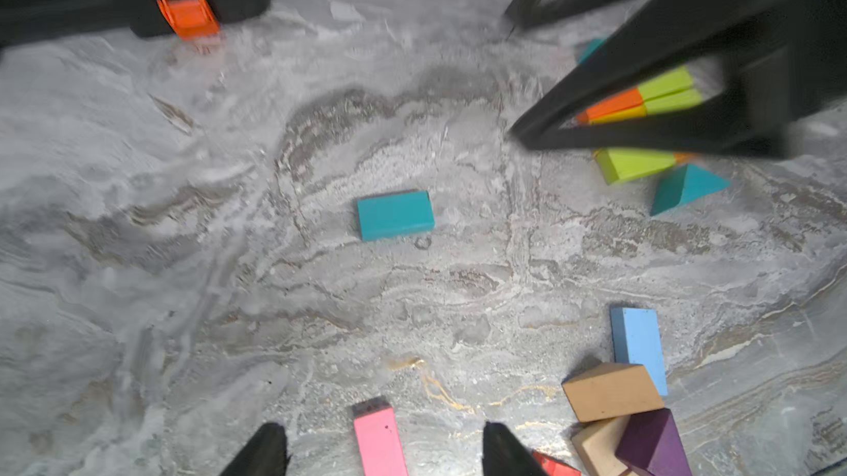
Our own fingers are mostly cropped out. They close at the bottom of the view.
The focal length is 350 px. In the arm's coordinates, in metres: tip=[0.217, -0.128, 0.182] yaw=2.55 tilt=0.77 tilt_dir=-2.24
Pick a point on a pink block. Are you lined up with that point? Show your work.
Pink block: pixel (382, 470)
Spot straight below the gripper: (367, 392)
Error right in the picture ≈ 0.010 m
Error up in the picture ≈ -0.046 m
Picture right, in the arm's axes = (cos(yaw), sin(yaw)) = (cos(2.55), sin(2.55)) = (-0.830, 0.558)
Picture up, in the arm's axes = (-sin(yaw), cos(yaw)) = (-0.558, -0.830)
Move = error right × picture right + error up × picture up = 0.010 × (-0.830, 0.558) + (-0.046) × (-0.558, -0.830) = (0.017, 0.044) m
New position = tip + move = (0.217, -0.128) + (0.017, 0.044) = (0.234, -0.084) m
Distance to move = √(0.017² + 0.044²) = 0.047 m
Lined up (within 0.02 m)? 0.047 ≥ 0.02, so no
